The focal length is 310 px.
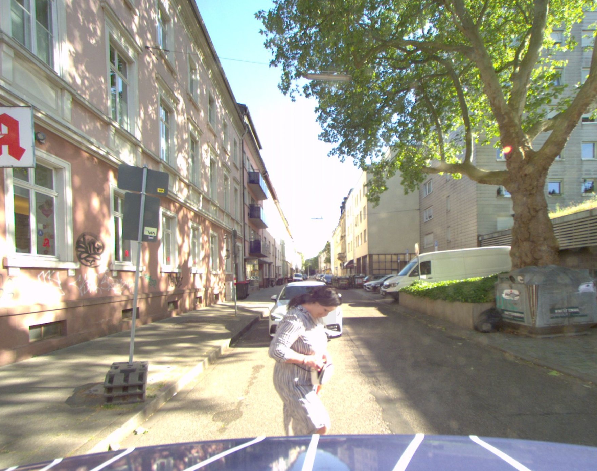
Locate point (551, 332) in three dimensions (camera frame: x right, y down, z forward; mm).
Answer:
(5567, 2110, 6206)

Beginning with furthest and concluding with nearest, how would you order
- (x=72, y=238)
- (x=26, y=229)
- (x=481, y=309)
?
1. (x=481, y=309)
2. (x=72, y=238)
3. (x=26, y=229)

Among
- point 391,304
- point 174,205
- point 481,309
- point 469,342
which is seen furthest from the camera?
point 391,304

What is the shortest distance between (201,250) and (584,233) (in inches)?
751

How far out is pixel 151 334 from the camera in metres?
7.92

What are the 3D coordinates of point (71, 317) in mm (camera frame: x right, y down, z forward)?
(-4472, 1660, 6196)

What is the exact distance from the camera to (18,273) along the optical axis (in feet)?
16.8

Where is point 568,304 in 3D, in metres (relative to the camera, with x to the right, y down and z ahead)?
(5.95, 1.50, 6.28)

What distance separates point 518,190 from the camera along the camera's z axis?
36.5 ft

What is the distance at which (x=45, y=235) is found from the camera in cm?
629

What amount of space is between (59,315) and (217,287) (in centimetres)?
1009

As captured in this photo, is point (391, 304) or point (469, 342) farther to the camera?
point (391, 304)

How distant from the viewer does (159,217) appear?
10448 mm

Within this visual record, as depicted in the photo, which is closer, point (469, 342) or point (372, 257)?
point (469, 342)

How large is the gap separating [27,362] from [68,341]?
887 mm

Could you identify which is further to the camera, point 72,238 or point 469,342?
point 469,342

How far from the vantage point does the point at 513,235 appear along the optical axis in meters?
11.5

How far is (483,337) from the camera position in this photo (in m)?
7.28

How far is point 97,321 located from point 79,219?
2193 mm

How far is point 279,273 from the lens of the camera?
44.5 m

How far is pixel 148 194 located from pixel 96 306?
13.6 feet

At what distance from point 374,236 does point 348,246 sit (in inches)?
732

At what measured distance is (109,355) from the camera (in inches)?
234
